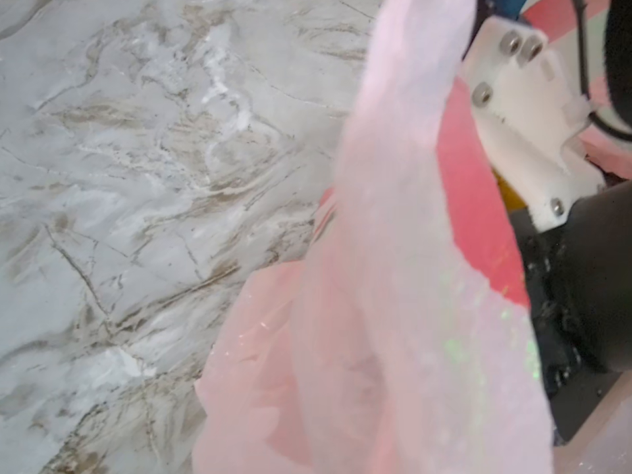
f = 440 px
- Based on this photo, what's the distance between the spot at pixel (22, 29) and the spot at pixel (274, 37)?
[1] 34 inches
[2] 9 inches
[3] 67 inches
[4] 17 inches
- 2
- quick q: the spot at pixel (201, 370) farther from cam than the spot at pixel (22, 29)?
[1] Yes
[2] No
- 2
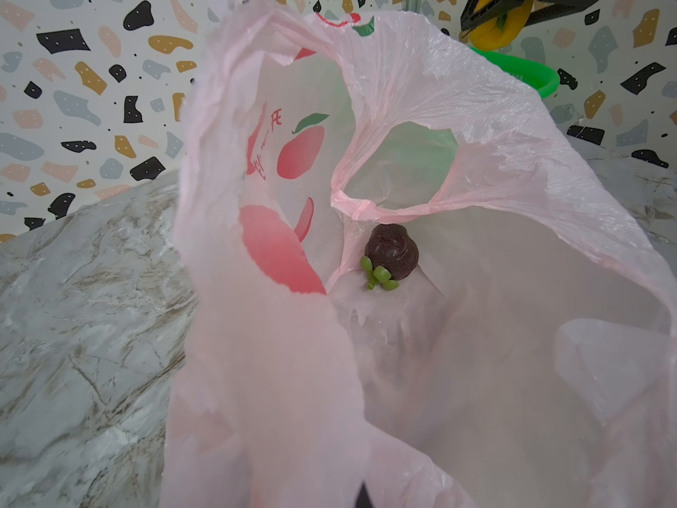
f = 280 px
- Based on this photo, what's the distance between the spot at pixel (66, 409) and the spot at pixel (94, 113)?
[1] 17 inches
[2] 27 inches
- 1
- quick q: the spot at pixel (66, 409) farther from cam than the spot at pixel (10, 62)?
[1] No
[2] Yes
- 1
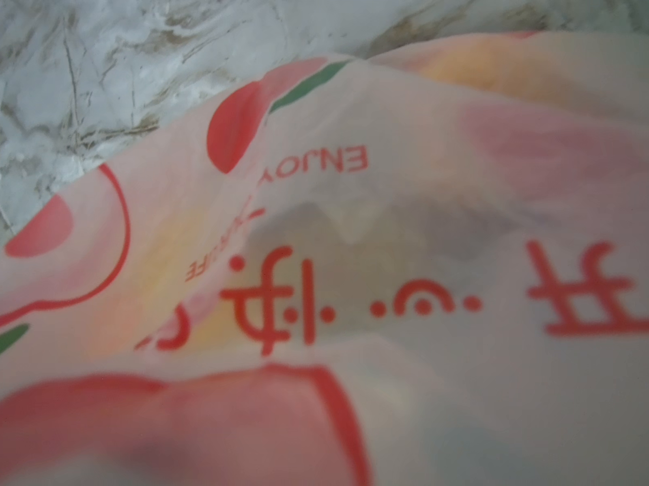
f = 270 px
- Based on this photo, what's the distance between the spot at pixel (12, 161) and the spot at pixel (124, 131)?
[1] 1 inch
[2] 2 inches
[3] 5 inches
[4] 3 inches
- 3
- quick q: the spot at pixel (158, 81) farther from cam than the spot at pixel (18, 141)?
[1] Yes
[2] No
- 2
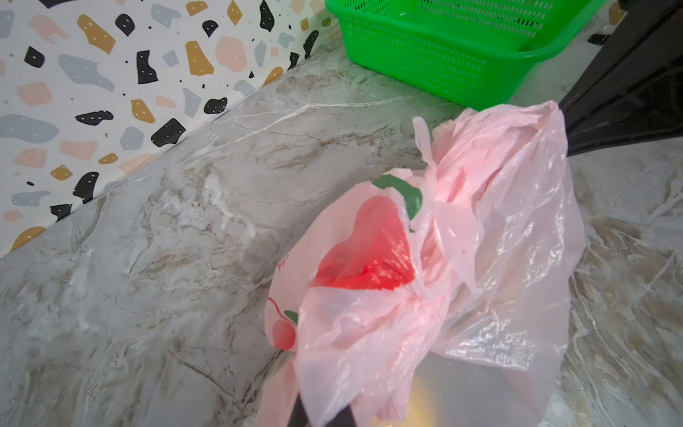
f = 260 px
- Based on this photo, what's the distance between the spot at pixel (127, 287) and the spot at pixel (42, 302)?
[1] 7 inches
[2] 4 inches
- 2
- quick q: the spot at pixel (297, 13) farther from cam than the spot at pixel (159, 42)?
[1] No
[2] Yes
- 2
